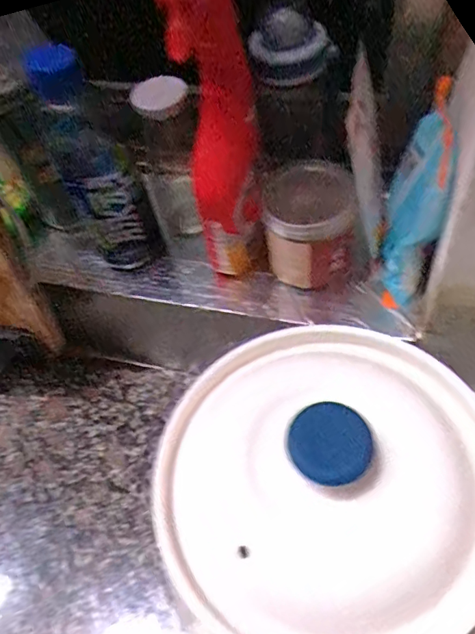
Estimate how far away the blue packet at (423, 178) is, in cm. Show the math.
Edge pixels: (450, 76), (392, 307)
Real size: about 20.3 cm
Apparent size = sqrt((450 - 392)^2 + (307 - 76)^2) = 238 px
Focal length: about 490 px
Distance = focal length * real size / apparent size = 490 * 20.3 / 238 = 41.8 cm
